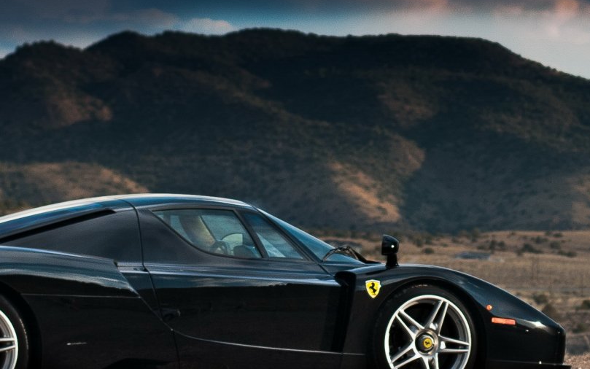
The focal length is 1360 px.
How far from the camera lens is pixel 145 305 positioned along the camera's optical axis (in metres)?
8.85

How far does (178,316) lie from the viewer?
29.3ft

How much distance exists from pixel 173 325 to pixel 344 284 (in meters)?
1.27

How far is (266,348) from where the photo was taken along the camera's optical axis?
9193 mm

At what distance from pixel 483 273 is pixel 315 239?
49534mm

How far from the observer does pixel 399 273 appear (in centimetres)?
955

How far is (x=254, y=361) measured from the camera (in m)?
9.18

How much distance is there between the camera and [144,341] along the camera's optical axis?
8.88 m

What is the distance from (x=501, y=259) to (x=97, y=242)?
58.0 m

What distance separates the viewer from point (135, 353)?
29.1 feet

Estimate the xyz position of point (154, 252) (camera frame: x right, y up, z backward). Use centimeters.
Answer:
(-94, -46, -908)

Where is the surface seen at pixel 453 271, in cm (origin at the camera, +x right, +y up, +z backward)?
(113, -62, -968)

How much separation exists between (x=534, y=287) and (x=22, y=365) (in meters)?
48.2

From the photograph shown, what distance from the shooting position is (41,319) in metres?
8.62

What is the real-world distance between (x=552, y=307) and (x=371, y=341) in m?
33.6

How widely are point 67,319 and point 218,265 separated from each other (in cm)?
112

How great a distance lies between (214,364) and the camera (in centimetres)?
908

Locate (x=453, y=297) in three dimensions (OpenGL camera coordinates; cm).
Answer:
(113, -80, -969)
